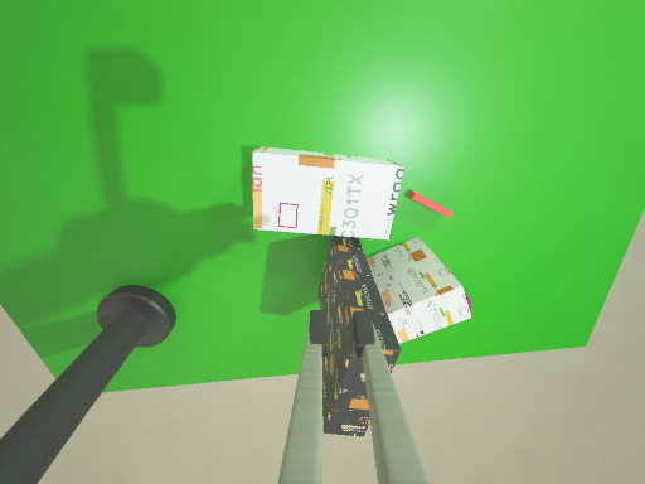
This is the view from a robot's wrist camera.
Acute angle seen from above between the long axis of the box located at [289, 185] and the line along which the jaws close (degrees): 5
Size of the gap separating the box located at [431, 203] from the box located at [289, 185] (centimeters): 3
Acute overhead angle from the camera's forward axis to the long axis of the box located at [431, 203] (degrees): 60
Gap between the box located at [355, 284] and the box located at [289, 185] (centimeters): 1
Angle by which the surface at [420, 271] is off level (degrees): 90
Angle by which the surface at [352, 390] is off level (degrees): 0
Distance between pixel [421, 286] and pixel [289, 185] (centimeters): 16
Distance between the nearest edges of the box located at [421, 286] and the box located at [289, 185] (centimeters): 4
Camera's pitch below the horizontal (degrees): 65
